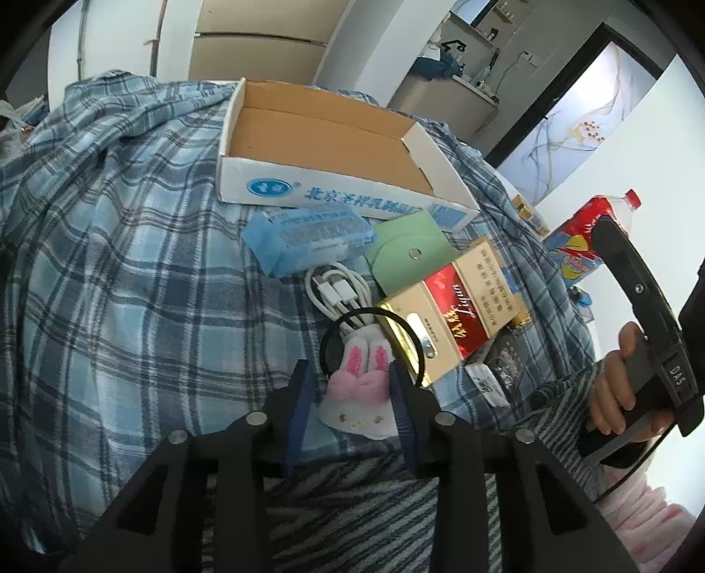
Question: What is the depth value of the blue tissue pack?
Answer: approx. 14.7cm

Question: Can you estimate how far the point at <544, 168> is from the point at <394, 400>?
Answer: approx. 208.1cm

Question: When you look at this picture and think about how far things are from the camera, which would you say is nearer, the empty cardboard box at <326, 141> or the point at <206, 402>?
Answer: the point at <206, 402>

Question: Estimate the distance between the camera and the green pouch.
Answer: approx. 20.0cm

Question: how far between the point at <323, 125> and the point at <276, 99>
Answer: approx. 6.8cm

